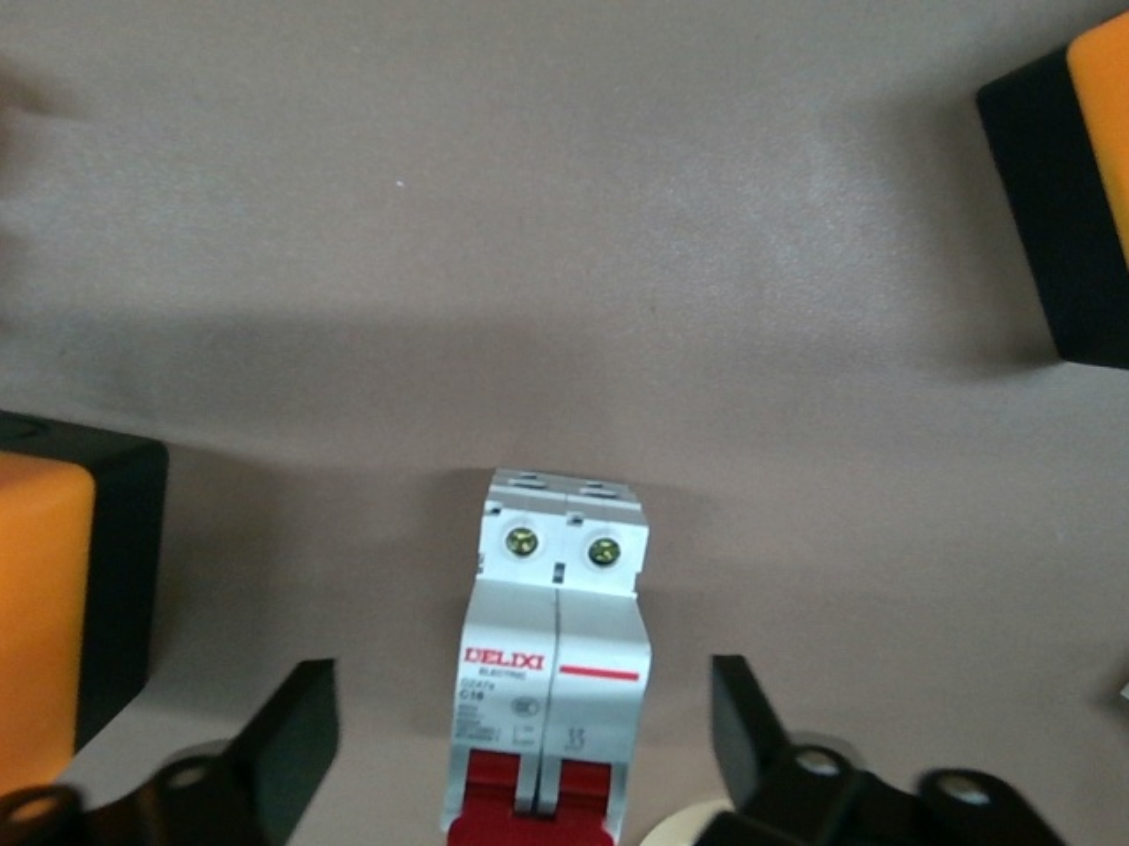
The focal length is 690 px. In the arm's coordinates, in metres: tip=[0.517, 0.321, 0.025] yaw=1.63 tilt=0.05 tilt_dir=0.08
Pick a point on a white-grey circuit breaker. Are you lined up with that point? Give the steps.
White-grey circuit breaker: pixel (556, 637)
Where the gripper would land: (523, 674)
Gap right in the picture ≈ 0.009 m
Gap up in the picture ≈ 0.026 m
Picture right, in the arm's axes = (cos(yaw), sin(yaw)) = (cos(1.63), sin(1.63)) = (-0.059, 0.998)
Picture up, in the arm's axes = (-sin(yaw), cos(yaw)) = (-0.998, -0.059)
Move = gap right × picture right + gap up × picture up = 0.009 × (-0.059, 0.998) + 0.026 × (-0.998, -0.059) = (-0.026, 0.007) m
New position = tip + move = (0.517, 0.321) + (-0.026, 0.007) = (0.491, 0.328) m
Length of the move = √((-0.026)² + 0.007²) = 0.027 m
Lined up (within 0.02 m)? 0.027 ≥ 0.02, so no
